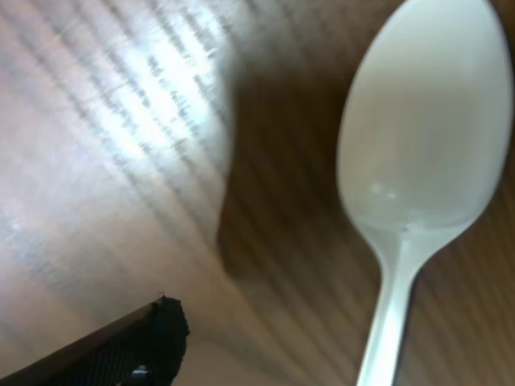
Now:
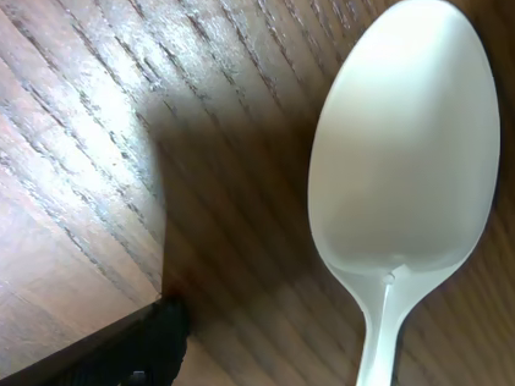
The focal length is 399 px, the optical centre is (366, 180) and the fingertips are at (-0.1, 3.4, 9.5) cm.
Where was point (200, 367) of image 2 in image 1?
[234, 306]
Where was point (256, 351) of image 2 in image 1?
[283, 293]
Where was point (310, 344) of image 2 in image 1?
[331, 290]
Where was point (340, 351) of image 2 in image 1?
[358, 301]
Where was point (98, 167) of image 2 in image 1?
[160, 123]
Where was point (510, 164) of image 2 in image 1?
out of view
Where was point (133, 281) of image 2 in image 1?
[182, 226]
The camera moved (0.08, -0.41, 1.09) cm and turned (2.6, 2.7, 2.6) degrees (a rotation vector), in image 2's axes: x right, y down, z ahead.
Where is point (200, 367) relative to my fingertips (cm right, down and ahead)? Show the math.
Same point in image 1: (234, 306)
Lens distortion: small
Corrected for the turn = (234, 306) rotated by (-2.6, -2.7, -2.6) degrees = (217, 335)
Shift in y = 335 − 367 = -32 px
Pixels from centre = 335 − 180 = 155 px
Depth = (focal length × move down − pixels from centre × move ahead) ÷ shift = (399 × (-0.41) − 155 × 1.09) ÷ (-32) = (-163.59 − 168.95) ÷ (-32) = -332.54 ÷ (-32) = 10.4 cm
Right of the camera = (x − centre x) × depth ÷ focal length = (200 − 366) × 10.4 ÷ 399 = -4.3 cm
Down from the camera = (y − centre y) × depth ÷ focal length = (367 − 180) × 10.4 ÷ 399 = 4.9 cm
From the fingertips = (right, down, depth) − fingertips = (-4.3, 4.9, 10.4) − (-0.1, 3.4, 9.5) = (-4.2, 1.5, 0.9) cm
Between the fingers? no
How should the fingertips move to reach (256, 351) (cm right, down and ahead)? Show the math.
Same point in image 1: (283, 293)
Lens distortion: small
Corrected for the turn = (283, 293) rotated by (-2.6, -2.7, -2.6) degrees = (268, 318)
Shift in y = 318 − 351 = -33 px
Pixels from centre = 318 − 180 = 138 px
Depth = (focal length × move down − pixels from centre × move ahead) ÷ shift = (399 × (-0.41) − 138 × 1.09) ÷ (-33) = (-163.59 − 150.42) ÷ (-33) = -314.01 ÷ (-33) = 9.5 cm
Right of the camera = (x − centre x) × depth ÷ focal length = (256 − 366) × 9.5 ÷ 399 = -2.6 cm
Down from the camera = (y − centre y) × depth ÷ focal length = (351 − 180) × 9.5 ÷ 399 = 4.1 cm
From the fingertips = (right, down, depth) − fingertips = (-2.6, 4.1, 9.5) − (-0.1, 3.4, 9.5) = (-2.5, 0.7, 0.0) cm
Between the fingers? maybe
